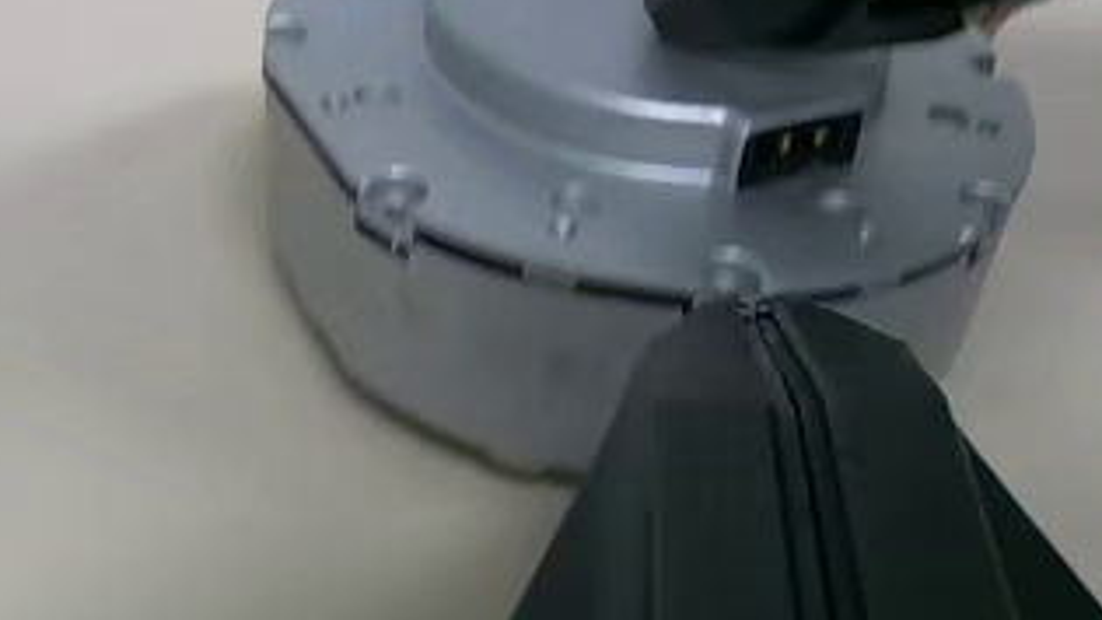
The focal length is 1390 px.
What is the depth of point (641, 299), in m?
0.13
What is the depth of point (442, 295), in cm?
13.5
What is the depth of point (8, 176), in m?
0.18
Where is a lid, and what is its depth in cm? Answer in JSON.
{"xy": [575, 113], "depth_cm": 14.0}
